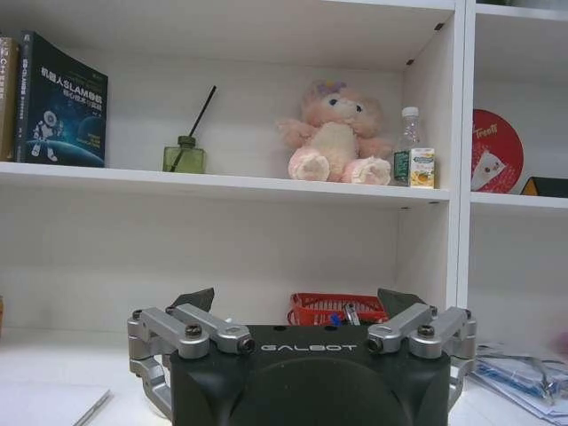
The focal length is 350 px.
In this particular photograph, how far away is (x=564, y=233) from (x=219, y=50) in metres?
0.949

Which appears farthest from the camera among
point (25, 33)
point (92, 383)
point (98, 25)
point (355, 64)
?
point (355, 64)

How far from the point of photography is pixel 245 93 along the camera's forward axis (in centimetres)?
84.3

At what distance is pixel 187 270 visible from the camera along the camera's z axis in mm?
818

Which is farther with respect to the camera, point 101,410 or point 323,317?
point 323,317

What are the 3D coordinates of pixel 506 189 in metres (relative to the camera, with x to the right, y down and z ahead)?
(0.511, -0.061, 0.774)

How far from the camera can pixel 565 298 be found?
846 millimetres

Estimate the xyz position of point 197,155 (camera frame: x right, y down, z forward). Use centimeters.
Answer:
(-18.6, -13.8, 78.8)

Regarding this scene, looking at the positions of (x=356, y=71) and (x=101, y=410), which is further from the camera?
(x=356, y=71)

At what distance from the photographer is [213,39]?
2.482 feet

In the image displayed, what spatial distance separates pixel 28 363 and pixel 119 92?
1.979 feet

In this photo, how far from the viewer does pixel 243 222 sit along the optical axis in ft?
2.715

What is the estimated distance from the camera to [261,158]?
84.0 centimetres

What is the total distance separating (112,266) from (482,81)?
1.013 metres

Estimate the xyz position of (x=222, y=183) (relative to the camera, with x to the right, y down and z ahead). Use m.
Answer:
(-0.095, -0.055, 0.575)

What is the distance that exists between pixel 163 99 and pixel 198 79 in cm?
9.7

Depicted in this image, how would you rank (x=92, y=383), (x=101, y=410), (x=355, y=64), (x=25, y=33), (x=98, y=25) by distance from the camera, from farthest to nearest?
(x=355, y=64) > (x=98, y=25) > (x=25, y=33) > (x=92, y=383) > (x=101, y=410)

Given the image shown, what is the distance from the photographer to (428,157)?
637 mm

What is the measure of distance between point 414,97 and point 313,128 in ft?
0.800

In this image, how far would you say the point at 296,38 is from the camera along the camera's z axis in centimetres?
73.7

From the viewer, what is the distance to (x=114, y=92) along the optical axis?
2.719ft

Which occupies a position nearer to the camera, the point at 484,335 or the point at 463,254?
the point at 463,254

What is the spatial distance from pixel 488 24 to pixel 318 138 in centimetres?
38.2
